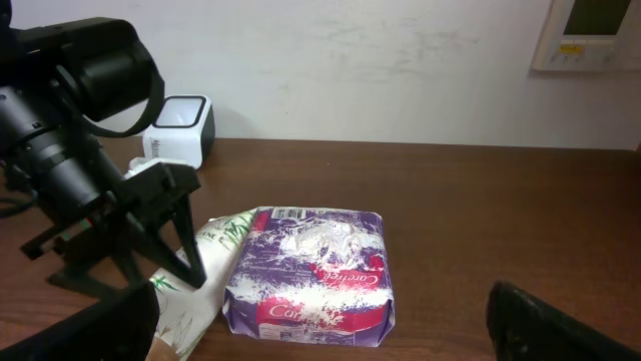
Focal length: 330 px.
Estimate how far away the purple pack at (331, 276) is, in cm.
25.6
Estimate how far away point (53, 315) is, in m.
0.285
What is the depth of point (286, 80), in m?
0.580
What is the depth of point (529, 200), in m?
0.457
